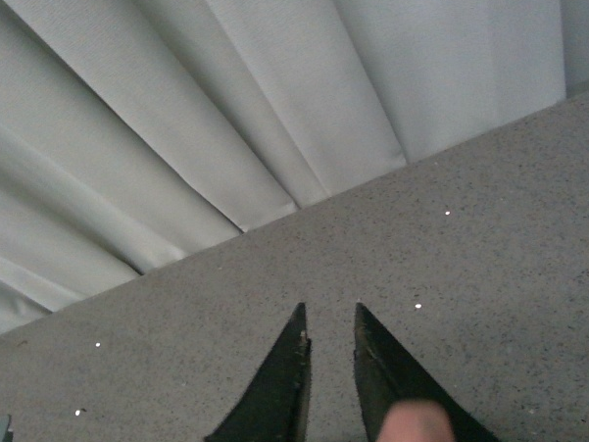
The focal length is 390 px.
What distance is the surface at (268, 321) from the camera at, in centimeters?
The depth is 40.8 centimeters.
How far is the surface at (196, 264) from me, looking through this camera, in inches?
About 20.3 inches.
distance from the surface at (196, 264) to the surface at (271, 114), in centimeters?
23.3 centimeters or so.
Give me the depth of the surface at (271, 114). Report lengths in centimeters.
39.3 centimeters or so.
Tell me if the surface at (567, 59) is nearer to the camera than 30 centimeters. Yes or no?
no
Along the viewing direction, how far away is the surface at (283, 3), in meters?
Looks like 0.297 meters.
